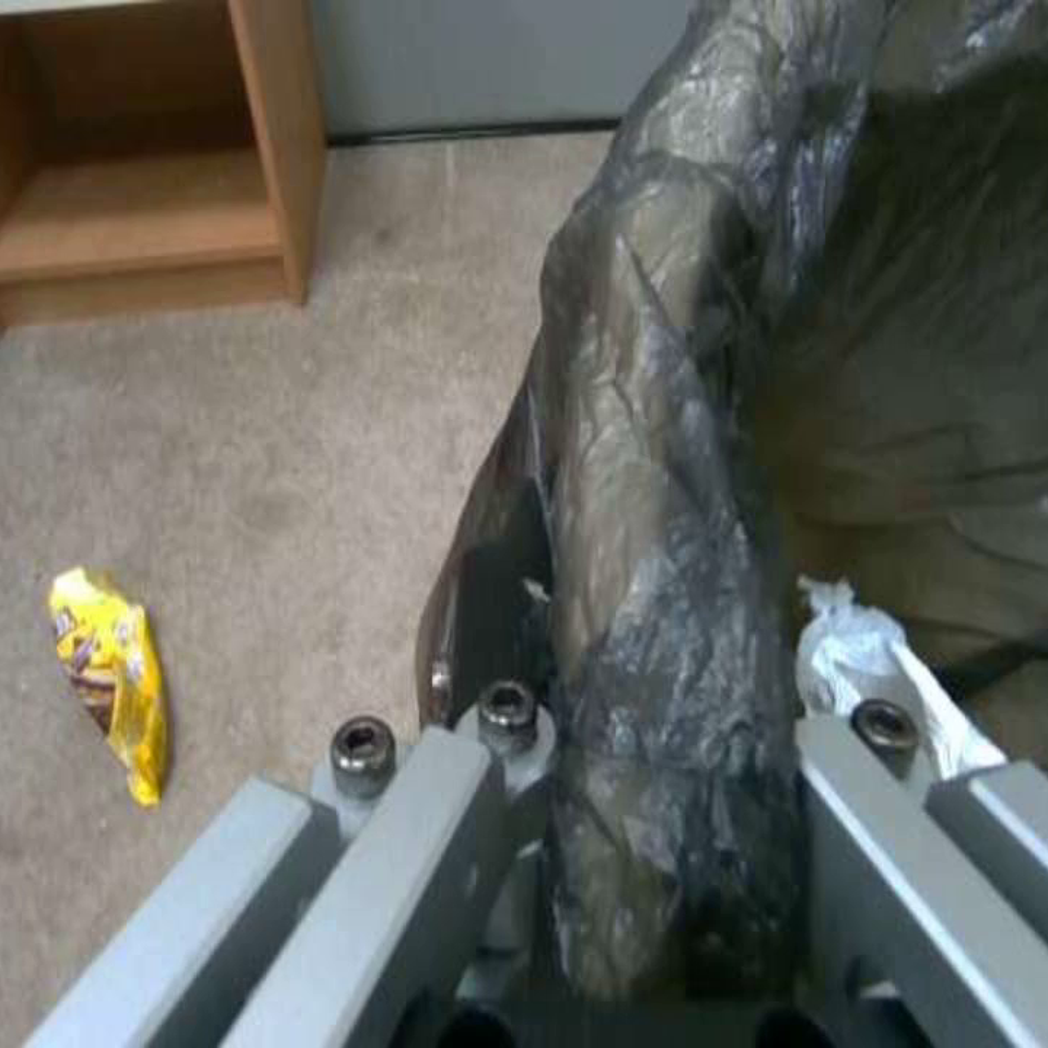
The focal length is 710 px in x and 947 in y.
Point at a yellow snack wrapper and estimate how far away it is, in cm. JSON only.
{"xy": [105, 645], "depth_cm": 61.8}
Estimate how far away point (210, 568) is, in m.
0.681
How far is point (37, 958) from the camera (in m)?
0.510
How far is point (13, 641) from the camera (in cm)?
65.0
